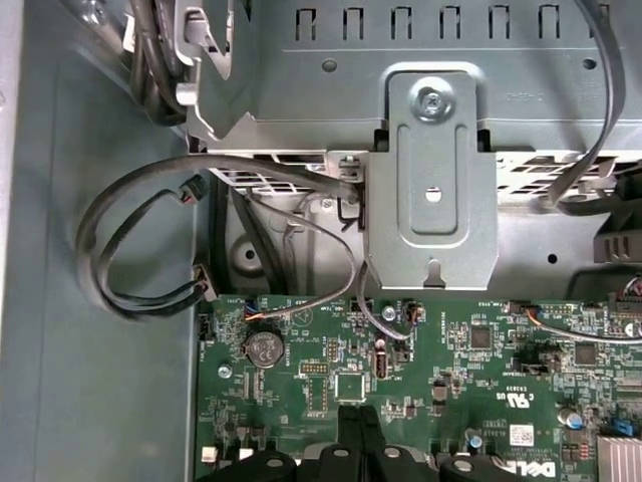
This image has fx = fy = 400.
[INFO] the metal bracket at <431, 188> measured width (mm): 49
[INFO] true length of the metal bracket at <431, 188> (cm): 8
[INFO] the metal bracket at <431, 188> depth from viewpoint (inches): 6
